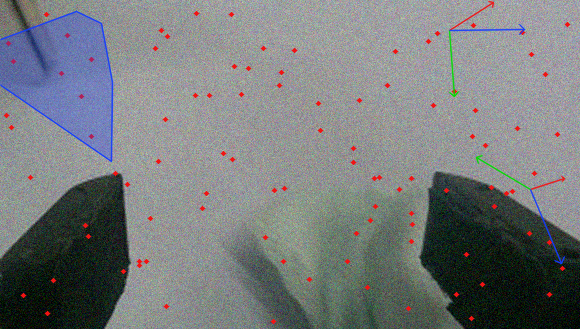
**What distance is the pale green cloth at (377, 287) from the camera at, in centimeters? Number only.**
15

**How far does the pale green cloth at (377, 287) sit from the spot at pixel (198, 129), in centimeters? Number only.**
10

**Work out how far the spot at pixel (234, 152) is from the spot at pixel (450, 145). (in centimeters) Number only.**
10

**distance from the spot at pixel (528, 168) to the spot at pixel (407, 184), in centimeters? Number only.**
6

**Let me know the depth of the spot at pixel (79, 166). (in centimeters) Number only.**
18

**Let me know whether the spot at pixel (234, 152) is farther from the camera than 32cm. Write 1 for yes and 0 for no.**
0

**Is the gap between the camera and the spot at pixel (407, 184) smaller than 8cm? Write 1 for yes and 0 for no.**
0

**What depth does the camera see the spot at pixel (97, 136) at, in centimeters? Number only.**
19

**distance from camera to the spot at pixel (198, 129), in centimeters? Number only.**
20

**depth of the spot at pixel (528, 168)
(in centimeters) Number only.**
21

